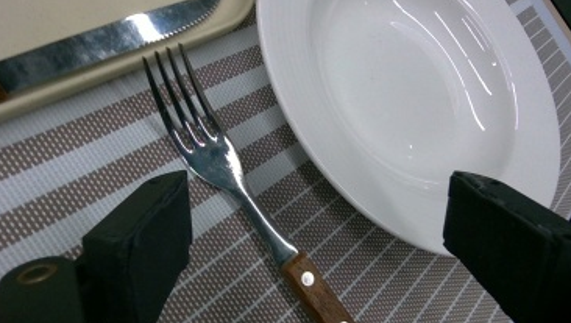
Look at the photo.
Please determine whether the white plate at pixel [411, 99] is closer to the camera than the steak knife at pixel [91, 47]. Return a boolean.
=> false
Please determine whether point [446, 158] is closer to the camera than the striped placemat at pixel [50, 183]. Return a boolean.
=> false
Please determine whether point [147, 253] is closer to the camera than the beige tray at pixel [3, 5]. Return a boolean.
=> true
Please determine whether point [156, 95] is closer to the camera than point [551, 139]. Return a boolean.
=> true
